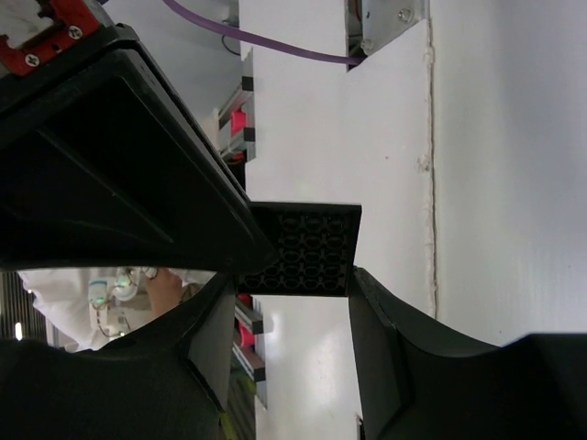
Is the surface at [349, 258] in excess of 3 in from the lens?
Yes
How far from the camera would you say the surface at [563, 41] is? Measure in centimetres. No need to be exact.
Approx. 21 cm
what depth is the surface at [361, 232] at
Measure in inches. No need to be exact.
Approx. 16 in
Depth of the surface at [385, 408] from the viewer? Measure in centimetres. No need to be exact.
Approx. 9 cm
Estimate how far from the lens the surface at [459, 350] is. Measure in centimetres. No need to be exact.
Approx. 7 cm
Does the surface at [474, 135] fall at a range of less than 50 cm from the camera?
Yes
